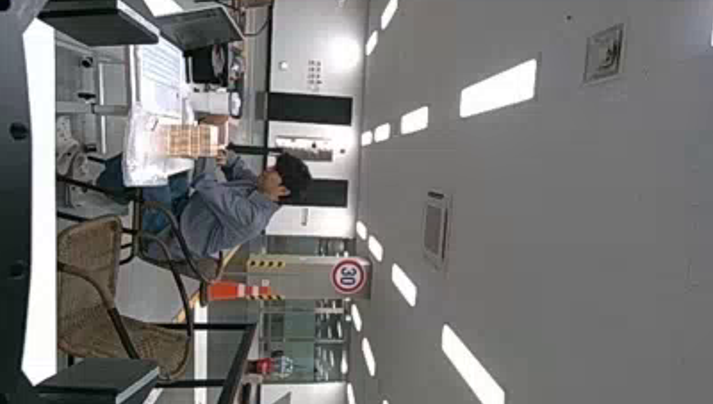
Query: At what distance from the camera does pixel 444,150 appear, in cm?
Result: 428.0 centimeters.
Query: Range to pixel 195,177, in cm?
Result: 177.0 centimeters.
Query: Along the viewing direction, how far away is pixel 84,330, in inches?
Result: 52.8 inches.
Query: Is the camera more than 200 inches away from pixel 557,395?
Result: No.
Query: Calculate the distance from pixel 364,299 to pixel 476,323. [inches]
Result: 190.9 inches.
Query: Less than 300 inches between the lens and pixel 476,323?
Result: Yes.
